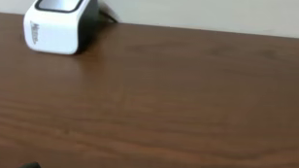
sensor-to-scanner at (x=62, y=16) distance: 494 millimetres
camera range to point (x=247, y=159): 327 millimetres
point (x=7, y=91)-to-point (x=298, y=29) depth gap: 127 millimetres
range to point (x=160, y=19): 616 millimetres
